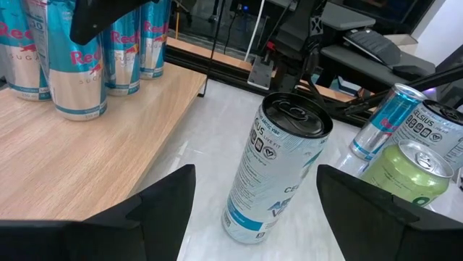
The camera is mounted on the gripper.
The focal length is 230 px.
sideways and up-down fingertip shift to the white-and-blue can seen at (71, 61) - Left: 162 mm, then up: 44 mm
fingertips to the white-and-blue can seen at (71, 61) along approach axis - 129 mm
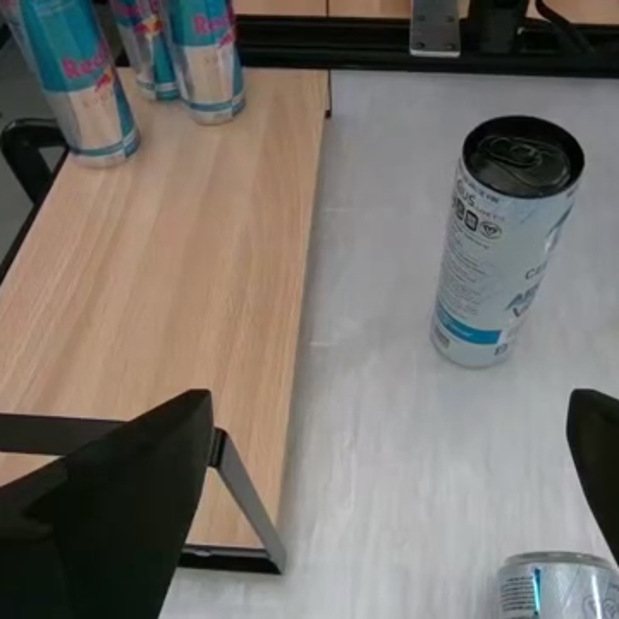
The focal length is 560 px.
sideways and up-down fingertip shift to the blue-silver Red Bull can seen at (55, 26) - Left: 179 mm, then up: 106 mm
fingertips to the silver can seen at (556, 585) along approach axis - 90 mm
